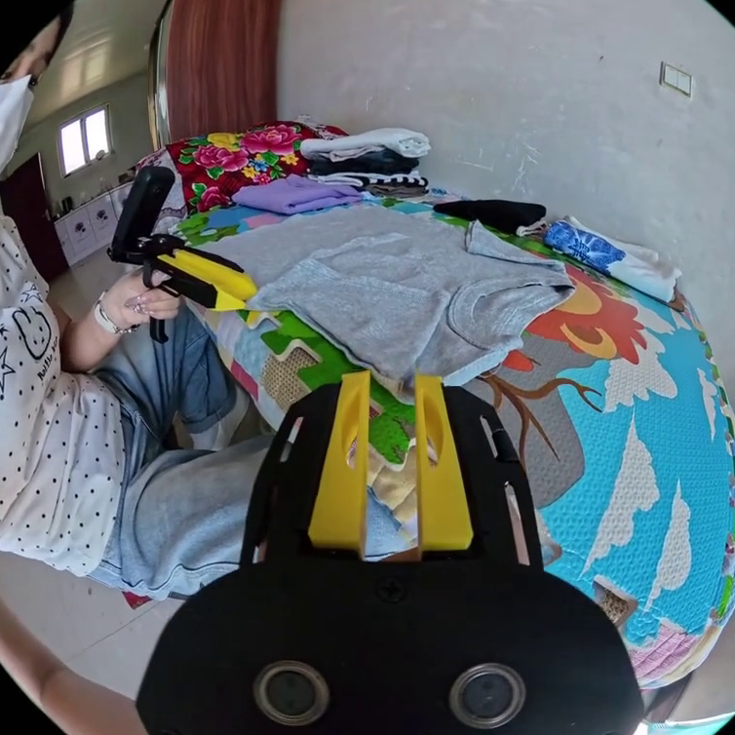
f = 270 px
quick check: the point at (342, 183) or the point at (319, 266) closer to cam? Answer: The point at (319, 266)
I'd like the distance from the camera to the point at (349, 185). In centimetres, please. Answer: Around 84.5 centimeters
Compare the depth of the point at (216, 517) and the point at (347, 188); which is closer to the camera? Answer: The point at (216, 517)
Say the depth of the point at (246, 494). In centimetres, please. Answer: Around 28.0 centimeters
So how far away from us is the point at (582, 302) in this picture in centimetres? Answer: Around 35.3 centimeters
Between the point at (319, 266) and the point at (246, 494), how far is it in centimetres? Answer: Around 32.5 centimeters
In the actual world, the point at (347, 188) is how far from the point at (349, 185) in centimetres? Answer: Around 3.8 centimeters
